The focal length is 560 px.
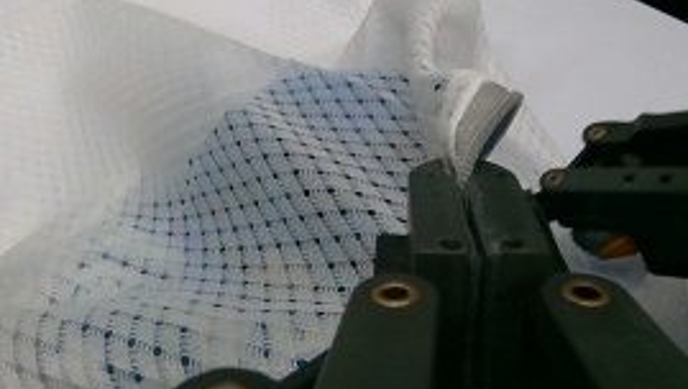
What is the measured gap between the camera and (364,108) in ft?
0.539

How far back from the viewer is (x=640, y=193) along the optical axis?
143 millimetres

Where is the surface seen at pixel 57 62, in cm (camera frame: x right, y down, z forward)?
(-14.1, -6.6, 28.6)

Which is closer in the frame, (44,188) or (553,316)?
(553,316)

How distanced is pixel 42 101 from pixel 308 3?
155mm

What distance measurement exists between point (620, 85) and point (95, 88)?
278 mm

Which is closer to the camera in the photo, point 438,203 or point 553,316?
point 553,316

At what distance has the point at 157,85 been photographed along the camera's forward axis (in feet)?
0.871

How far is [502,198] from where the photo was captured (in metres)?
0.093

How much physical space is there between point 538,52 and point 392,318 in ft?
0.964

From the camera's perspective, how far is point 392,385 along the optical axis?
5.7 centimetres

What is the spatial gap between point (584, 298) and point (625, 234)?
10.2 cm

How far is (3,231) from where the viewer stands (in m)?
0.217

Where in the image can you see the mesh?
(280, 200)

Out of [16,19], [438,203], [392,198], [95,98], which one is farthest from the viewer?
[16,19]

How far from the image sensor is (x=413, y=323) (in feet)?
0.214

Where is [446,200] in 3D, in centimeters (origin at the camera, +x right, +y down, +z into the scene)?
(1.8, 0.1, 9.4)

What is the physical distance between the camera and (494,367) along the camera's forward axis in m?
0.077
